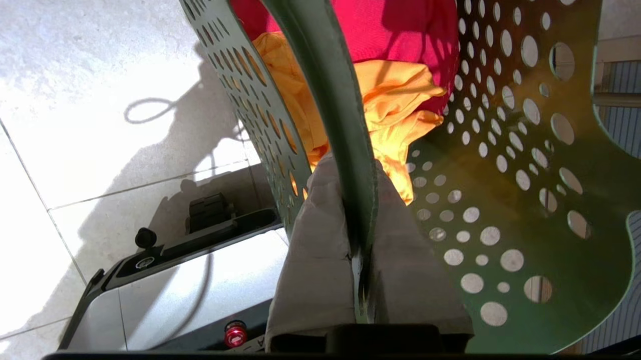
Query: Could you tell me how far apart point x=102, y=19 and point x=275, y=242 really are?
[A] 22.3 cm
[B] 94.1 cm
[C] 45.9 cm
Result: C
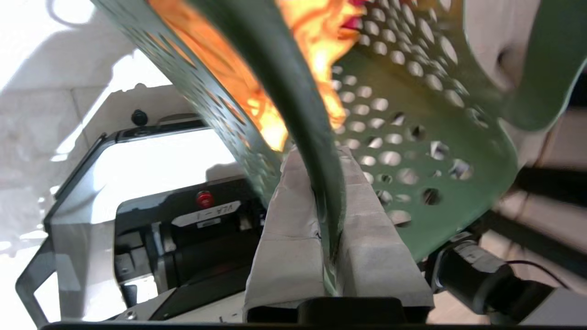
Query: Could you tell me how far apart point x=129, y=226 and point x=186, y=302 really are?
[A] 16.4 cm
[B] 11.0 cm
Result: A
